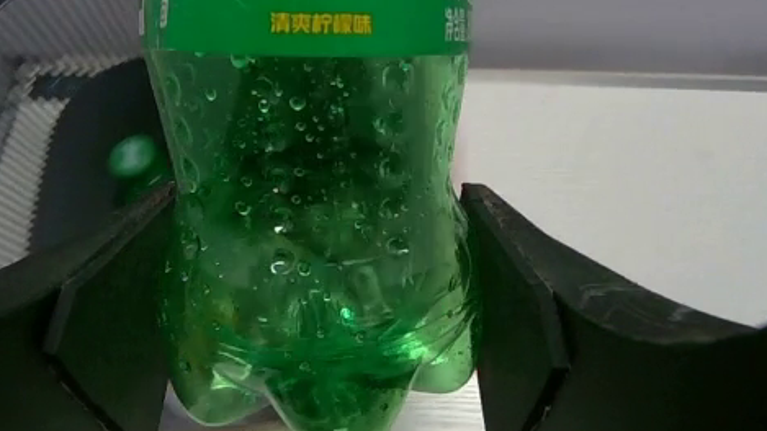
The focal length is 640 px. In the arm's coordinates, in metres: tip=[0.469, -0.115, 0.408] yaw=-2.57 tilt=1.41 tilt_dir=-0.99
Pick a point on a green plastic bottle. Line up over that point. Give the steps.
Green plastic bottle: pixel (306, 100)
Going straight down, the gripper lands at: (327, 194)
Error right in the picture ≈ 0.000 m
Error up in the picture ≈ -0.004 m
Picture right, in the arm's axes = (cos(yaw), sin(yaw)) = (cos(-2.57), sin(-2.57)) = (-0.841, -0.541)
Picture up, in the arm's axes = (-sin(yaw), cos(yaw)) = (0.541, -0.841)
Move = error right × picture right + error up × picture up = 0.000 × (-0.841, -0.541) + (-0.004) × (0.541, -0.841) = (-0.002, 0.003) m
Goal = tip + move = (0.469, -0.115) + (-0.002, 0.003) = (0.467, -0.112) m
Length of the move = √((-0.002)² + 0.003²) = 0.004 m
Lined up before the move (within 0.02 m)? 0.004 < 0.02, so yes
